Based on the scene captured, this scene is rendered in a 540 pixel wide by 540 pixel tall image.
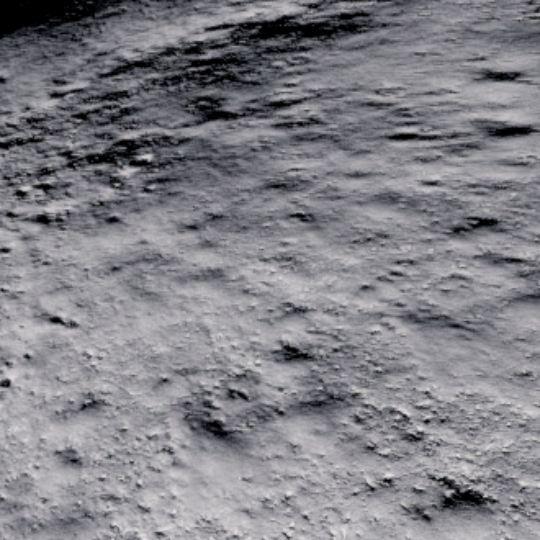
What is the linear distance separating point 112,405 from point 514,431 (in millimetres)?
6181

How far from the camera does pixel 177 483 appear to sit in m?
7.70

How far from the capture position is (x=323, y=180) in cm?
1350

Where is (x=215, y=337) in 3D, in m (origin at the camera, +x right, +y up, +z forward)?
(-1.11, -1.29, 9.99)

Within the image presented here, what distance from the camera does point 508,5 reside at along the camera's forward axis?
18.9 meters

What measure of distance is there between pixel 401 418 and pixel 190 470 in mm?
3190

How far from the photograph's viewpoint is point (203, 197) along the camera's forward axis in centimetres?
1416

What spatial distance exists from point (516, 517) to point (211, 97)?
1632cm

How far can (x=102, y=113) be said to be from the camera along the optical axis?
2100 centimetres

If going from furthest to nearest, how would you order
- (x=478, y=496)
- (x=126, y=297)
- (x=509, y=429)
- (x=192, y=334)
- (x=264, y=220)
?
(x=264, y=220) > (x=126, y=297) > (x=192, y=334) > (x=509, y=429) > (x=478, y=496)

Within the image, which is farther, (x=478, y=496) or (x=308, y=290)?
(x=308, y=290)

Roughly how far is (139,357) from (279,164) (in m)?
7.10

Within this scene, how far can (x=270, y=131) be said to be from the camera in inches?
636

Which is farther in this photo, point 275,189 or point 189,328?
point 275,189

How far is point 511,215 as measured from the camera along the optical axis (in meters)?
11.2

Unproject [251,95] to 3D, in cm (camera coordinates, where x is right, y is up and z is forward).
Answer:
(-79, 615, 1850)

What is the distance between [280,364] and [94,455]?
3491 millimetres

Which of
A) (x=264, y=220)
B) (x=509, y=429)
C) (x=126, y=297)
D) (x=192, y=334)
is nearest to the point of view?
(x=509, y=429)

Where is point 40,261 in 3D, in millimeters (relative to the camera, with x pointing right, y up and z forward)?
(-6356, 251, 13519)

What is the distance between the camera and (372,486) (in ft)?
24.0

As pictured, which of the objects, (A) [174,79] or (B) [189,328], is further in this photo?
(A) [174,79]

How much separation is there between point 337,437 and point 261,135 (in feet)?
34.7

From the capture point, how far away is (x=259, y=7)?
25.3 metres
